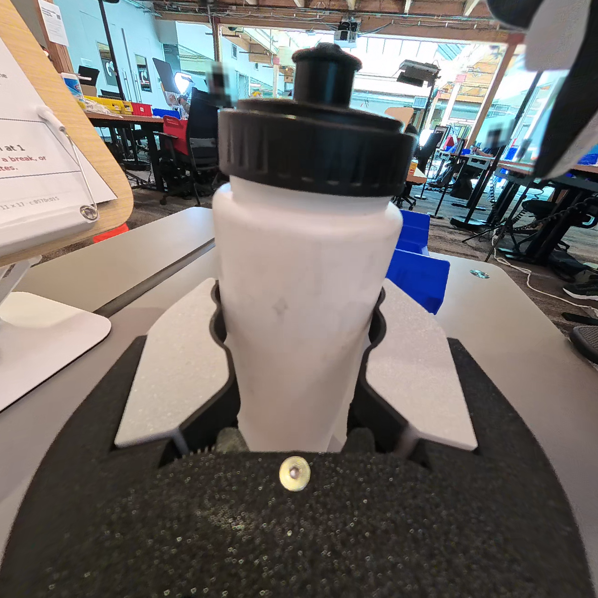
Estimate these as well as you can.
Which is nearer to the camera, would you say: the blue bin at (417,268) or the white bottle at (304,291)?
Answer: white bottle
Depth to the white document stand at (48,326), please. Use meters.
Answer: 0.264
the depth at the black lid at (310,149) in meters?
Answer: 0.061
